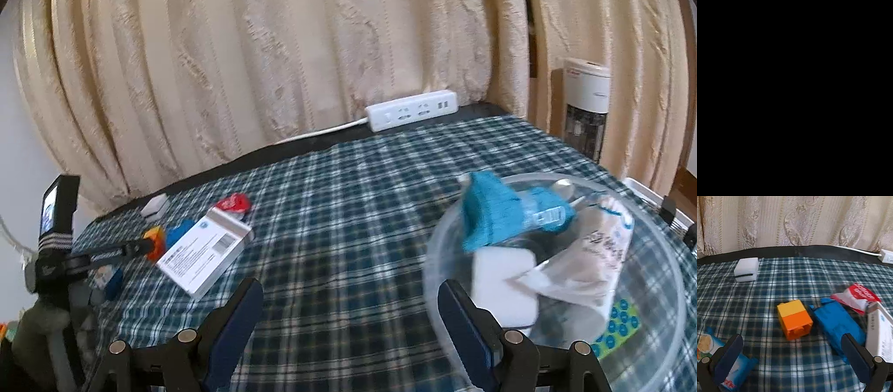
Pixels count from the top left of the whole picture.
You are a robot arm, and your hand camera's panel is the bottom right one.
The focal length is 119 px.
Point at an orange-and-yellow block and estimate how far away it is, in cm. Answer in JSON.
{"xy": [795, 319], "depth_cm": 13.8}
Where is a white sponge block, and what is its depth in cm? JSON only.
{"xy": [747, 269], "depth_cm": 21.7}
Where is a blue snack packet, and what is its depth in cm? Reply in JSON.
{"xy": [741, 368], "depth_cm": 10.4}
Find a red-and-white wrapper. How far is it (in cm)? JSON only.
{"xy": [856, 297], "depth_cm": 17.7}
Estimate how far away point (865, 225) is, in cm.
27.6
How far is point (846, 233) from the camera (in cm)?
30.3
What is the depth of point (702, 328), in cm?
15.2
